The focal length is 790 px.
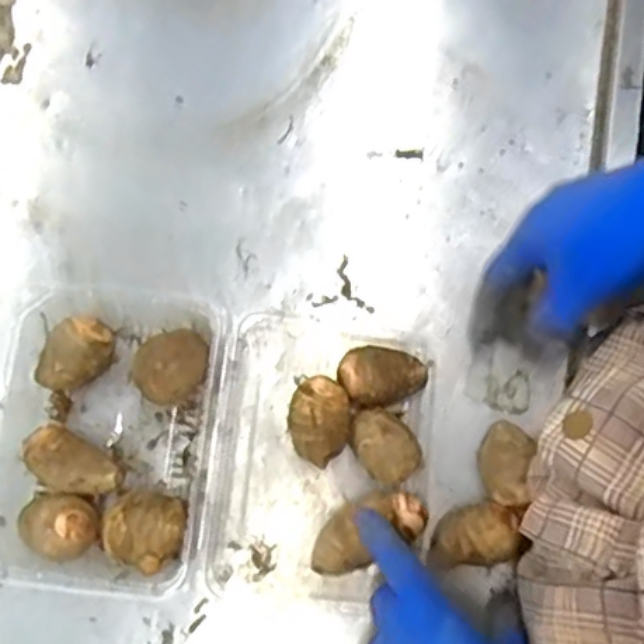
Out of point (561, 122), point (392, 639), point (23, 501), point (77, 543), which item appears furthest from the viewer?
point (561, 122)

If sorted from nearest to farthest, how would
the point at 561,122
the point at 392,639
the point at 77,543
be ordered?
the point at 392,639 → the point at 77,543 → the point at 561,122

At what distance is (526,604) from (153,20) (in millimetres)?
455

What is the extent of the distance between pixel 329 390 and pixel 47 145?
27.0cm

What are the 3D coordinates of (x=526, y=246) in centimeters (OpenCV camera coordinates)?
(11.0, -4.1, 42.4)

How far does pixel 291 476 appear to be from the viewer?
1.657 ft

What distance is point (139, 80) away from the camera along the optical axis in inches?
21.90

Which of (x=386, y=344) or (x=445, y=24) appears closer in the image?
(x=386, y=344)

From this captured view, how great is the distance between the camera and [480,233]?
535mm

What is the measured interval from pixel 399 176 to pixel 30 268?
0.851 ft

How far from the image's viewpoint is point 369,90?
55.5 cm

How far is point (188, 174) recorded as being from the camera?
1.783 feet

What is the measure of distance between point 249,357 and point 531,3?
32.8 cm

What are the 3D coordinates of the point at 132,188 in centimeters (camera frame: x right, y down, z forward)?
(-13.1, -9.2, 54.3)

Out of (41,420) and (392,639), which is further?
(41,420)

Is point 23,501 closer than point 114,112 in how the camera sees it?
Yes

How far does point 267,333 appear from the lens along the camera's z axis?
20.48 inches

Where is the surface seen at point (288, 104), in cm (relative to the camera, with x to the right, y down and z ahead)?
(-2.4, -15.3, 55.2)

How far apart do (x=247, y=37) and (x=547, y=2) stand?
0.721 ft

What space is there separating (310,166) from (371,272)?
0.285ft

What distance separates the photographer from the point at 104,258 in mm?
533

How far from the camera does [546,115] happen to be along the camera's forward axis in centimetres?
55.0

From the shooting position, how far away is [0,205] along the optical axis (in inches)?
21.29
